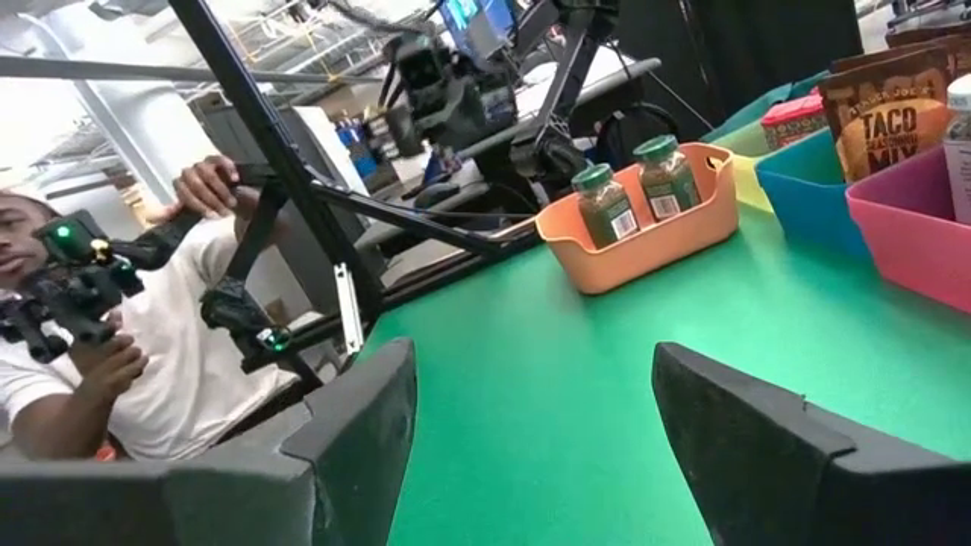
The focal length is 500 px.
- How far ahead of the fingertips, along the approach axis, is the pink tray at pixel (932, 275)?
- roughly 18.8cm
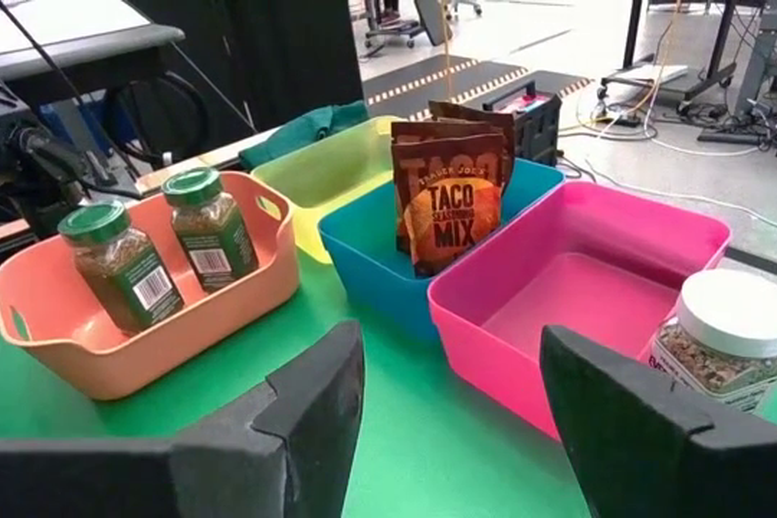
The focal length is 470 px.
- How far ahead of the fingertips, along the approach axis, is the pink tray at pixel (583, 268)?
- roughly 27.2cm
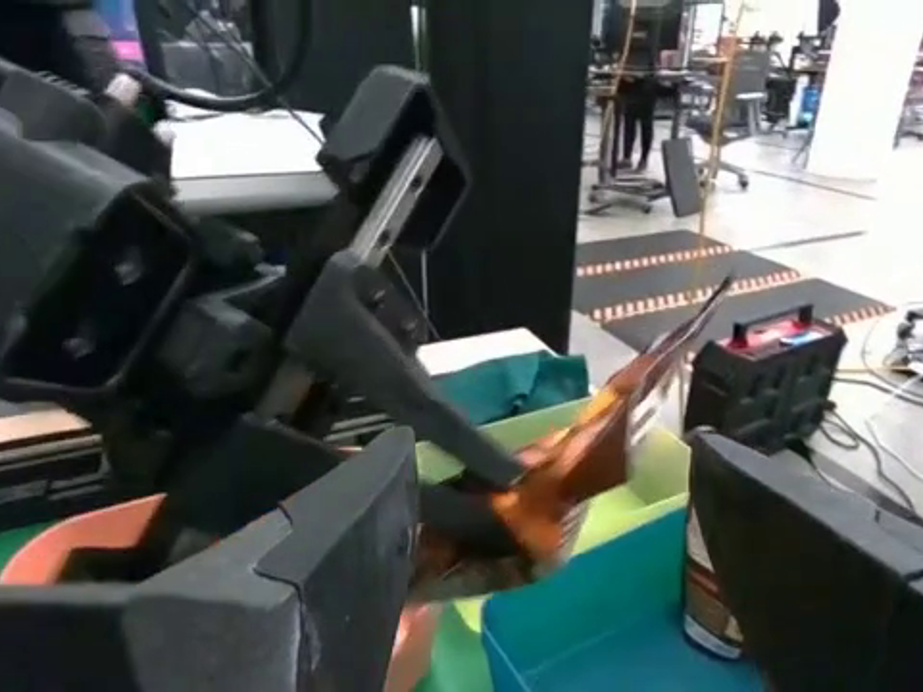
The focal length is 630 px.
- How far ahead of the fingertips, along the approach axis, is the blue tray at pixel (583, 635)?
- roughly 18.7cm
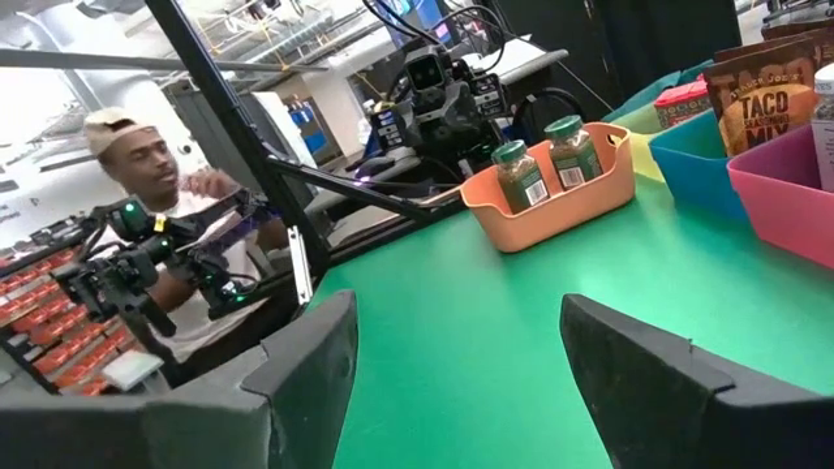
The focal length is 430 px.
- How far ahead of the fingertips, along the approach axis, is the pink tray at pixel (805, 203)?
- roughly 17.0cm
